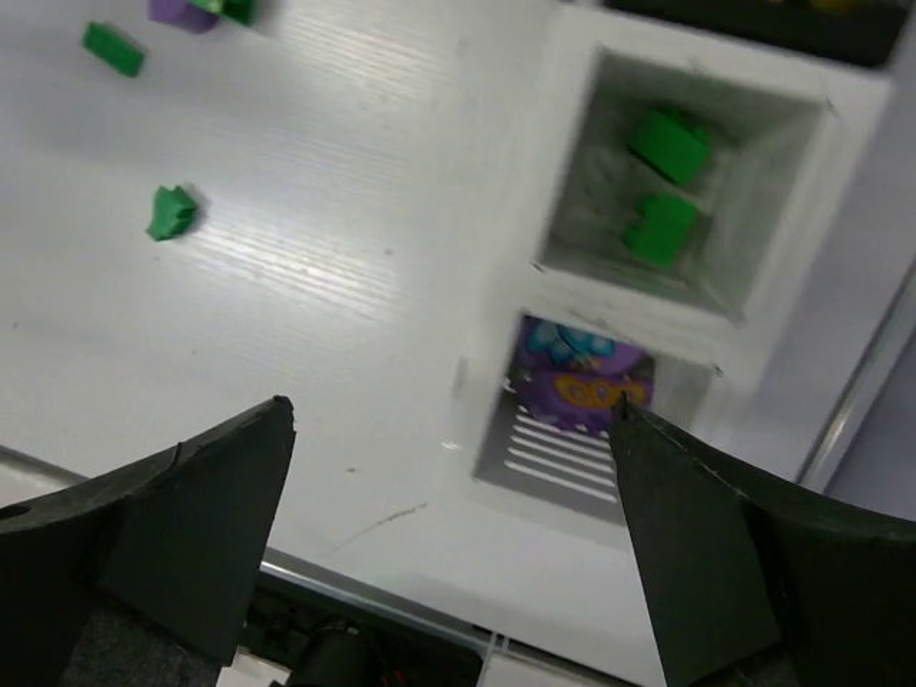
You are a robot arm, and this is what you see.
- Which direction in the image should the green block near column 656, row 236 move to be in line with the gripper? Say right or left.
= left
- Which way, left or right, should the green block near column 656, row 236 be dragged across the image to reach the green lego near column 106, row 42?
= left
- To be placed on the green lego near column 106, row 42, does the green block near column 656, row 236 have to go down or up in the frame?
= up
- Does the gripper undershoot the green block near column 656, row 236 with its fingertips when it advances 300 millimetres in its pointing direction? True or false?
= False.
